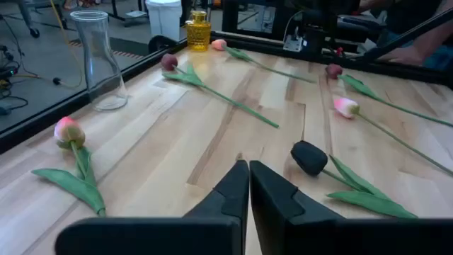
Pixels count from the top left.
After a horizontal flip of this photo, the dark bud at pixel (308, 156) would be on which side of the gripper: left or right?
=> left
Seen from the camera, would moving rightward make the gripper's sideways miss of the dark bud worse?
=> no
